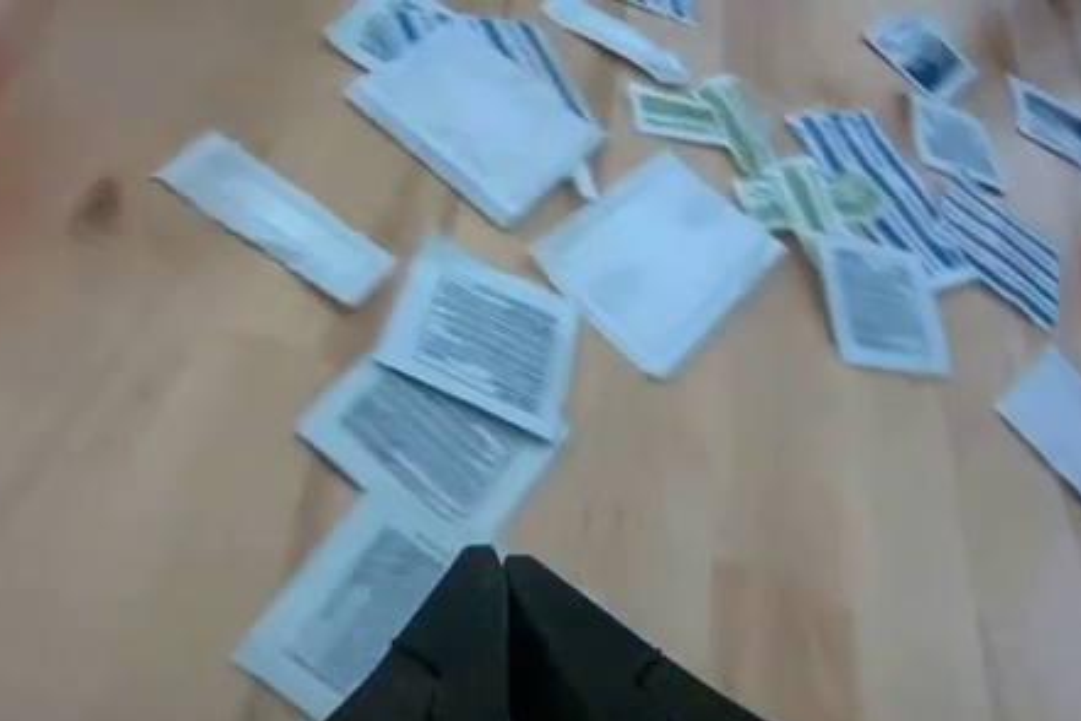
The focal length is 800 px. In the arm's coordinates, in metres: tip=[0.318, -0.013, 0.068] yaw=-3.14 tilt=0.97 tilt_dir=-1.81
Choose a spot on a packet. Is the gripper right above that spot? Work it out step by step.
Packet: at (359, 589)
Where the gripper would land: (388, 700)
Error right in the image ≈ -0.008 m
Error up in the image ≈ 0.022 m
Image right, in the arm's axes = (cos(yaw), sin(yaw)) = (cos(-3.14), sin(-3.14)) = (-1.000, -0.002)
Image up, in the arm's axes = (-sin(yaw), cos(yaw)) = (0.002, -1.000)
Move = error right × image right + error up × image up = -0.008 × (-1.000, -0.002) + 0.022 × (0.002, -1.000) = (0.008, -0.022) m
Target = tip + move = (0.318, -0.013) + (0.008, -0.022) = (0.326, -0.035) m
Length of the move = √(0.008² + (-0.022)²) = 0.023 m
Lined up (within 0.02 m)? 0.023 ≥ 0.02, so no
